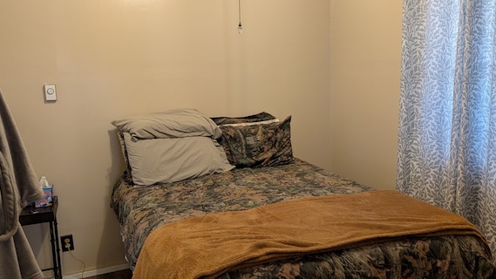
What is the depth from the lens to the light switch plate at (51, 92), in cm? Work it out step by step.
Opposite edges: (50, 84), (50, 102)
Actual size parallel to the image plane ≈ 11.6 cm
Size in pixels = 102 - 84 = 18 px
Focal length ≈ 430 px
Depth = focal length * actual size / size in pixels = 430 * 11.6 / 18 = 277.1 cm
